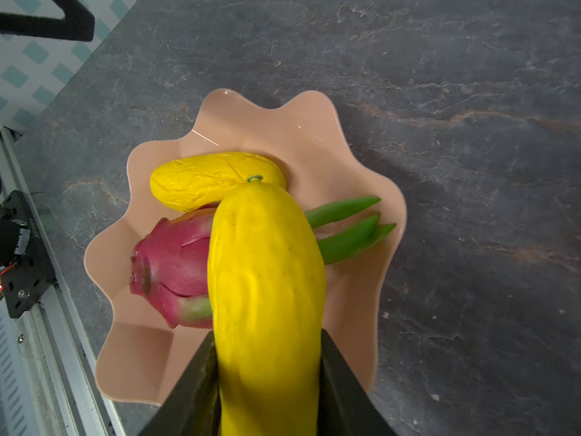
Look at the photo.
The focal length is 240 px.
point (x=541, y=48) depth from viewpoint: 22.4 cm
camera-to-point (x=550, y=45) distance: 22.2 cm
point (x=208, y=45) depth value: 34.3 cm
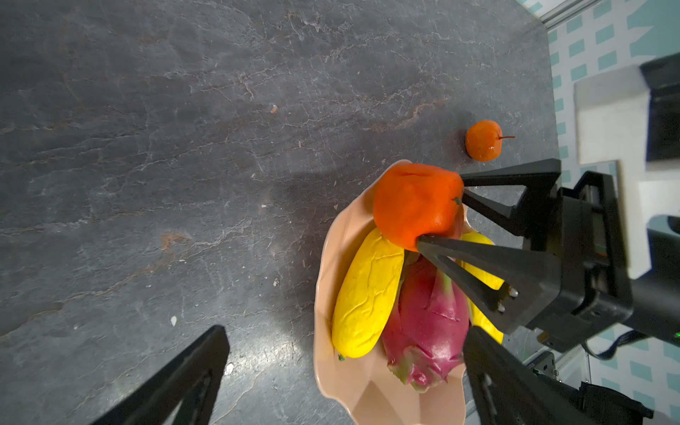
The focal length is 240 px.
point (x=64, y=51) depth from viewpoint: 16.5 cm
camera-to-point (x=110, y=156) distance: 17.4 cm
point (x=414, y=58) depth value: 34.7 cm
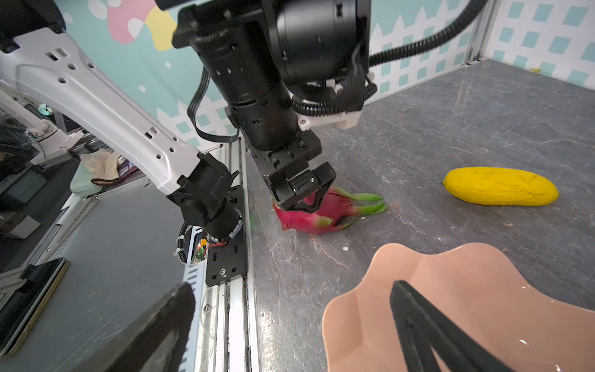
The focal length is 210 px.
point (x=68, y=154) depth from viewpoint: 90.5 cm
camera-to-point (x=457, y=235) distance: 29.6 cm
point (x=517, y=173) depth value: 29.0 cm
